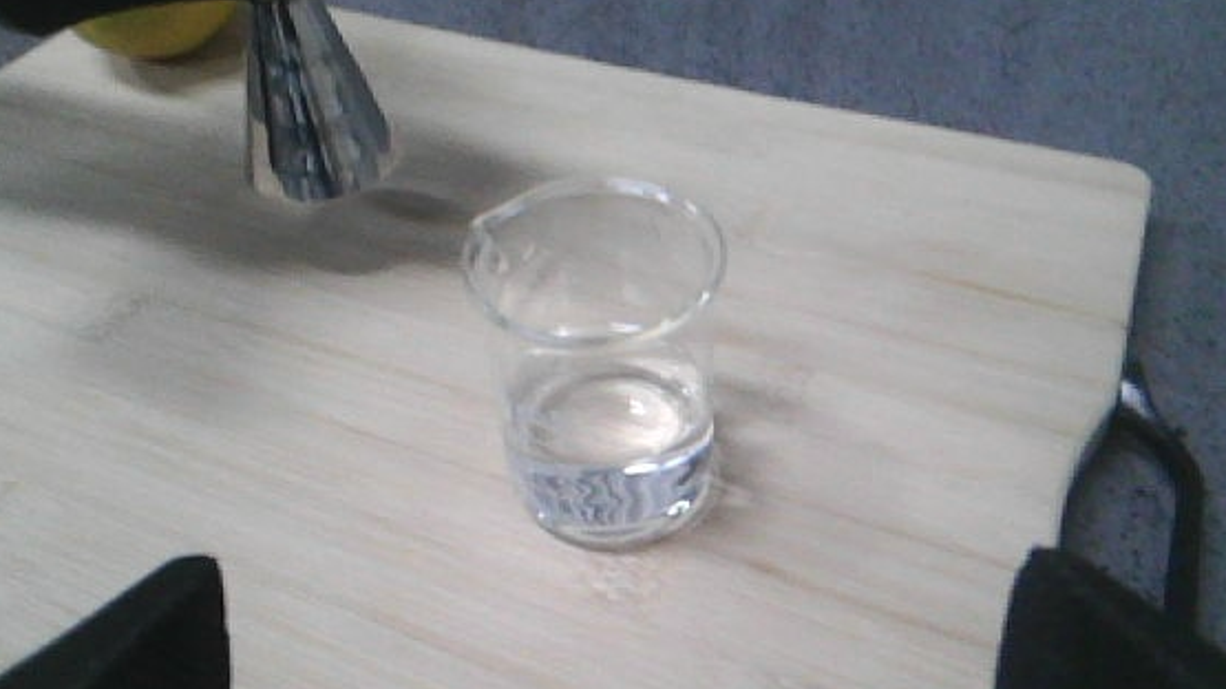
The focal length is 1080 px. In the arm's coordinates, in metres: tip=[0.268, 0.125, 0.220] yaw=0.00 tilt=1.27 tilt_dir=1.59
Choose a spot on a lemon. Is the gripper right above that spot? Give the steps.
Lemon: pixel (155, 32)
Spot straight below the gripper: below the image
Offset right in the image ≈ -0.158 m
Offset up in the image ≈ 0.278 m
Image right, in the arm's axes = (cos(yaw), sin(yaw)) = (cos(0.00), sin(0.00)) = (1.000, 0.000)
Image up, in the arm's axes = (-sin(yaw), cos(yaw)) = (0.000, 1.000)
Move = offset right × image right + offset up × image up = -0.158 × (1.000, 0.000) + 0.278 × (0.000, 1.000) = (-0.158, 0.278) m
Goal = tip + move = (0.268, 0.125) + (-0.158, 0.278) = (0.110, 0.403) m
Distance to move = √((-0.158)² + 0.278²) = 0.320 m
Lined up (within 0.02 m)? 0.320 ≥ 0.02, so no
